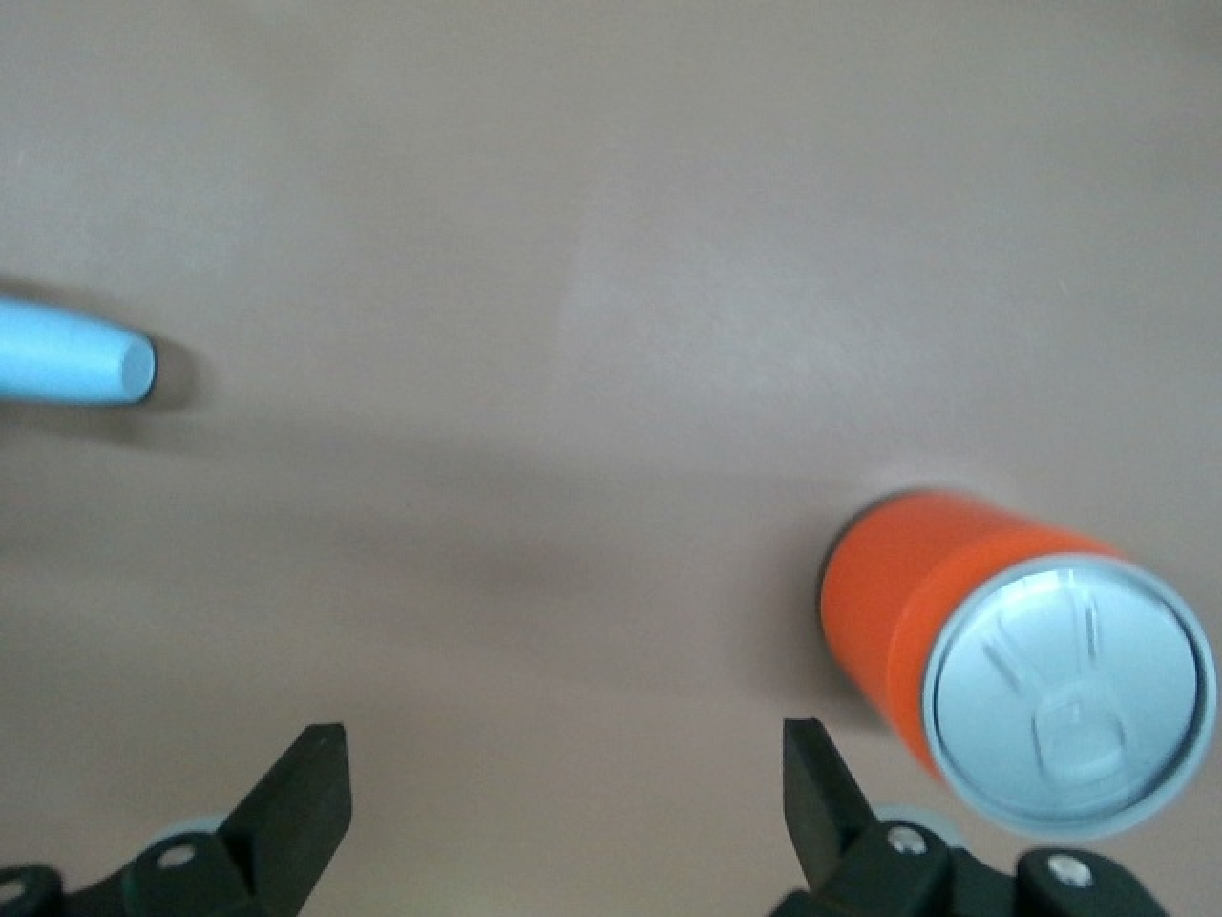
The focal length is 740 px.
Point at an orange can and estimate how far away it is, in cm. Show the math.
Location: (1037, 667)
Endpoints: (936, 773), (1095, 539)
Span in pixels = √((1095 − 936)² + (773 − 539)²) = 283 px
Actual span ≈ 16.4 cm
Distance = focal length × actual span ÷ span in pixels = 740 × 16.4 ÷ 283 = 42.9 cm
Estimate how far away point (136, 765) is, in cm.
66.1
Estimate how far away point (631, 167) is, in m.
0.588
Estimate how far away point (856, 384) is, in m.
0.604
